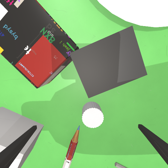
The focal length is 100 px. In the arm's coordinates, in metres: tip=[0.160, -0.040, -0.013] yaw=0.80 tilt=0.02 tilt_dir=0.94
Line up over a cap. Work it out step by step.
Cap: pixel (92, 115)
Spot straight below the gripper: (86, 118)
Error right in the image: about 0.007 m
Error up in the image: about 0.004 m
Image right, in the arm's axes = (cos(yaw), sin(yaw)) = (cos(0.80), sin(0.80)) = (0.697, 0.717)
Image up, in the arm's axes = (-sin(yaw), cos(yaw)) = (-0.717, 0.697)
Move = error right * image right + error up * image up = 0.007 * (0.697, 0.717) + 0.004 * (-0.717, 0.697) = (0.002, 0.008) m
Target = tip + move = (0.160, -0.040) + (0.002, 0.008) = (0.162, -0.032) m
Distance to move = sqrt(0.002^2 + 0.008^2) = 0.008 m
Lined up already (within 0.02 m)? 0.008 < 0.02, so yes
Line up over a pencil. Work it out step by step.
Pencil: pixel (71, 149)
Spot straight below the gripper: (86, 118)
Error right in the image: about -0.022 m
Error up in the image: about -0.053 m
Image right, in the arm's axes = (cos(yaw), sin(yaw)) = (cos(0.80), sin(0.80)) = (0.697, 0.717)
Image up, in the arm's axes = (-sin(yaw), cos(yaw)) = (-0.717, 0.697)
Move = error right * image right + error up * image up = -0.022 * (0.697, 0.717) + (-0.053) * (-0.717, 0.697) = (0.023, -0.053) m
Target = tip + move = (0.160, -0.040) + (0.023, -0.053) = (0.183, -0.093) m
Distance to move = sqrt(0.023^2 + (-0.053)^2) = 0.058 m
Lined up already (within 0.02 m)? 0.058 >= 0.02, so no
